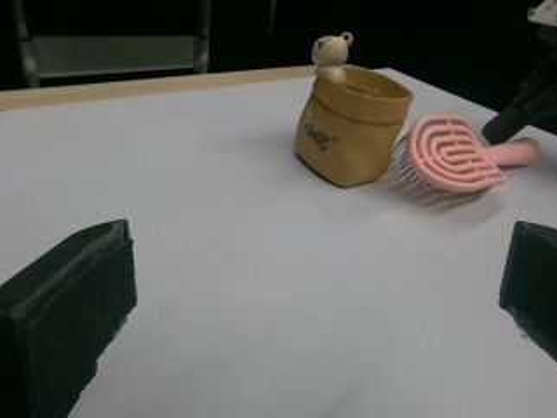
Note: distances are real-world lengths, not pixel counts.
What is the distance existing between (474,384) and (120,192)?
23.5 centimetres

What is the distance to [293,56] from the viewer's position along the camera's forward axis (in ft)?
5.590

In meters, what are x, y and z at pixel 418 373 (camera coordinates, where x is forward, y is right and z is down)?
(0.182, 0.068, 0.080)

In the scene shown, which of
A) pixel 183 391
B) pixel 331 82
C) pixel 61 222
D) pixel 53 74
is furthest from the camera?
pixel 53 74

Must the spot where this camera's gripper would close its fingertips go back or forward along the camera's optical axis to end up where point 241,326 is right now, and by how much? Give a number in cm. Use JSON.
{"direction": "forward", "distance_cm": 7.3}

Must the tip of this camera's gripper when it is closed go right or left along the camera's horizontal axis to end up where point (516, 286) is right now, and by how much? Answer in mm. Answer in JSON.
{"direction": "right", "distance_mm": 41}

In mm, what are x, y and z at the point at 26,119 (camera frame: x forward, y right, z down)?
(309, -205, -73)

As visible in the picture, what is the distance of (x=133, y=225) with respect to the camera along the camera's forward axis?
23.0 centimetres

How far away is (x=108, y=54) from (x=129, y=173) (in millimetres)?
1522

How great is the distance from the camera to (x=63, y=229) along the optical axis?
21.8cm

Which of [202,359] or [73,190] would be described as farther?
[73,190]

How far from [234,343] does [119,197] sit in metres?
0.131

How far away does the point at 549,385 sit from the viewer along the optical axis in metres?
0.190

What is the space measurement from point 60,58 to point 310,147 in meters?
1.513

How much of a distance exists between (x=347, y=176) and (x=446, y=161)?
0.081 m

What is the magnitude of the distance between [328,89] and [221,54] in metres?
1.935

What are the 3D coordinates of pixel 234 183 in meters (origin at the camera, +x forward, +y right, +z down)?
(0.287, -0.033, -0.019)

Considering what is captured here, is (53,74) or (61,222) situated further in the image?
(53,74)

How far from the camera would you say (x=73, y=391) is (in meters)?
0.065

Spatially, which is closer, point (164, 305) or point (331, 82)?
point (164, 305)

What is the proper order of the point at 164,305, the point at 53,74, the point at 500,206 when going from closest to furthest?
the point at 164,305 < the point at 500,206 < the point at 53,74

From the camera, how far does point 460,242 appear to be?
27.7 cm

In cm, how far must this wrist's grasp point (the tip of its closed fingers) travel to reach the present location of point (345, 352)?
9.8

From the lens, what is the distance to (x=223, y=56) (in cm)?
204.3

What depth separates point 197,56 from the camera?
1768 millimetres

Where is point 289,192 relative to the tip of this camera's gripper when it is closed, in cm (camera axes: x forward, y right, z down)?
(17.7, -0.2, -2.0)

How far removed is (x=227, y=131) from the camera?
0.355 metres
